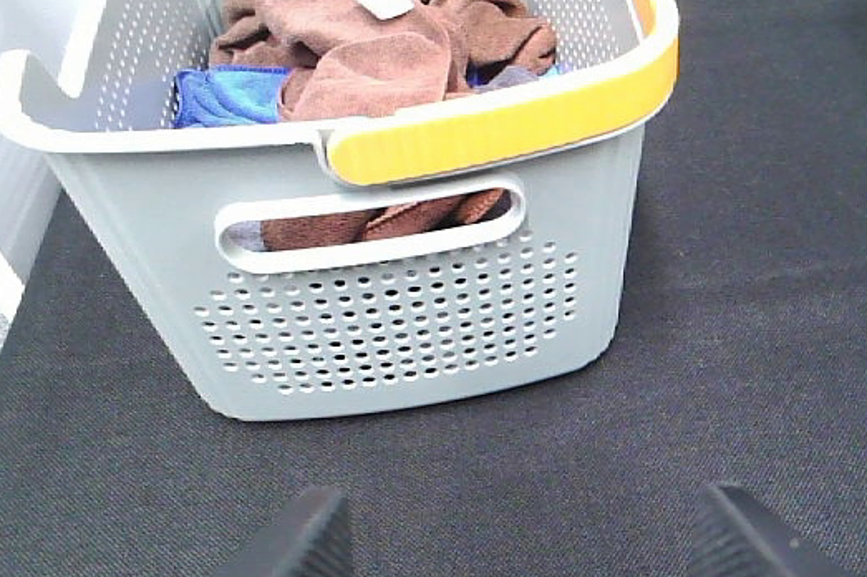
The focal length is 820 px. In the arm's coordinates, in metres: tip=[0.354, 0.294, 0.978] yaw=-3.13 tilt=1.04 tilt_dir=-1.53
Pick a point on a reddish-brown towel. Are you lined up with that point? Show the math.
Reddish-brown towel: at (380, 38)
Spot straight below the gripper: below the image
Offset right in the image ≈ -0.083 m
Offset up in the image ≈ 0.378 m
Image right, in the arm's axes = (cos(yaw), sin(yaw)) = (cos(-3.13), sin(-3.13)) = (-1.000, -0.012)
Image up, in the arm's axes = (-sin(yaw), cos(yaw)) = (0.012, -1.000)
Move = offset right * image right + offset up * image up = -0.083 * (-1.000, -0.012) + 0.378 * (0.012, -1.000) = (0.088, -0.377) m
Target = tip + move = (0.354, 0.294) + (0.088, -0.377) = (0.442, -0.083) m
Length of the move = sqrt(0.088^2 + (-0.377)^2) = 0.387 m
Lined up (within 0.02 m)? 0.387 >= 0.02, so no
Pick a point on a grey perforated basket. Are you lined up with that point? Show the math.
Grey perforated basket: at (406, 324)
Spot straight below the gripper: below the image
Offset right in the image ≈ -0.054 m
Offset up in the image ≈ 0.185 m
Image right, in the arm's axes = (cos(yaw), sin(yaw)) = (cos(-3.13), sin(-3.13)) = (-1.000, -0.012)
Image up, in the arm's axes = (-sin(yaw), cos(yaw)) = (0.012, -1.000)
Move = offset right * image right + offset up * image up = -0.054 * (-1.000, -0.012) + 0.185 * (0.012, -1.000) = (0.056, -0.184) m
Target = tip + move = (0.354, 0.294) + (0.056, -0.184) = (0.410, 0.110) m
Length of the move = sqrt(0.056^2 + (-0.184)^2) = 0.192 m
Lined up (within 0.02 m)? 0.192 >= 0.02, so no
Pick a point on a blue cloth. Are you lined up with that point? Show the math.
Blue cloth: at (224, 93)
Spot straight below the gripper: below the image
Offset right in the image ≈ -0.178 m
Offset up in the image ≈ 0.364 m
Image right, in the arm's axes = (cos(yaw), sin(yaw)) = (cos(-3.13), sin(-3.13)) = (-1.000, -0.012)
Image up, in the arm's axes = (-sin(yaw), cos(yaw)) = (0.012, -1.000)
Move = offset right * image right + offset up * image up = -0.178 * (-1.000, -0.012) + 0.364 * (0.012, -1.000) = (0.182, -0.362) m
Target = tip + move = (0.354, 0.294) + (0.182, -0.362) = (0.536, -0.068) m
Length of the move = sqrt(0.182^2 + (-0.362)^2) = 0.405 m
Lined up (within 0.02 m)? 0.405 >= 0.02, so no
